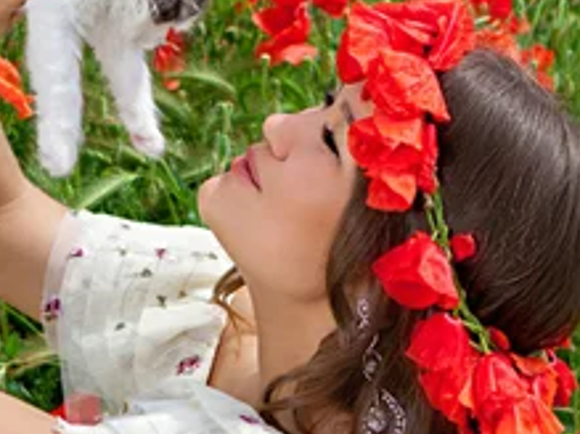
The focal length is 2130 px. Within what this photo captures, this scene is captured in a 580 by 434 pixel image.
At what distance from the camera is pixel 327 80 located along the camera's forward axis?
3084 millimetres

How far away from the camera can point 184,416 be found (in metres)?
2.19

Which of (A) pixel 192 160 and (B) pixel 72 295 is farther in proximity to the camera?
(A) pixel 192 160

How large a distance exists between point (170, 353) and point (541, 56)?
677 mm

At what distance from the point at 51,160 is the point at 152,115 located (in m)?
0.16

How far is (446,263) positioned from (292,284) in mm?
214

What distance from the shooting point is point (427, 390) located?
2082 millimetres

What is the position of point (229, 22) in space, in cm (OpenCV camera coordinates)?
(-9, -30, 331)

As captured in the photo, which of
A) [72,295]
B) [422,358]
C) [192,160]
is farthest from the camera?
[192,160]

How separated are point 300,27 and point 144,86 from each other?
64 cm

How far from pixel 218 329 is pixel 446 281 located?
57 cm

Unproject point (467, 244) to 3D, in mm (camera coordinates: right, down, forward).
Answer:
(178, 28, 2150)

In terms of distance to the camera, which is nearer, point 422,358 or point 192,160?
point 422,358

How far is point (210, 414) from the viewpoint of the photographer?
7.22 ft

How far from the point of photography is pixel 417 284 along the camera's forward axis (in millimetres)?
2064

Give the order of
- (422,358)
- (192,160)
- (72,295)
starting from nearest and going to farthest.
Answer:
(422,358) < (72,295) < (192,160)

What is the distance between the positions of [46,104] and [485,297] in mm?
498

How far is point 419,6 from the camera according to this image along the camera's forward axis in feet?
7.52

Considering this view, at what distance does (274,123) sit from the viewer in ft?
7.49

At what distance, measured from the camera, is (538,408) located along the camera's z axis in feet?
6.84

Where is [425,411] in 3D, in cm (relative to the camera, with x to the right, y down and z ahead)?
(14, 20, 224)

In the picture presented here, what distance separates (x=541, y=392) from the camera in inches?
83.8
